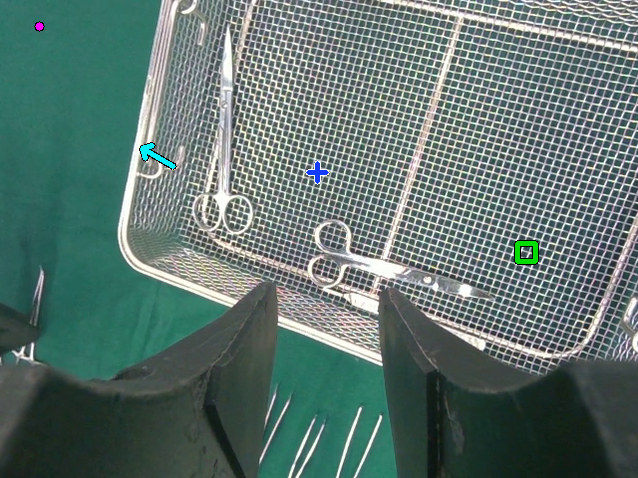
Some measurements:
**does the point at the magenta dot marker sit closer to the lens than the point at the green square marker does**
no

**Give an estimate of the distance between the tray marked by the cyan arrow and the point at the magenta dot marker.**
approximately 8.2 inches

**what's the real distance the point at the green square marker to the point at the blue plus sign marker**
approximately 6.4 inches

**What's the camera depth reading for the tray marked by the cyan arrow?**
approximately 11.6 inches

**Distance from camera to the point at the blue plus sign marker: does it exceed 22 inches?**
no

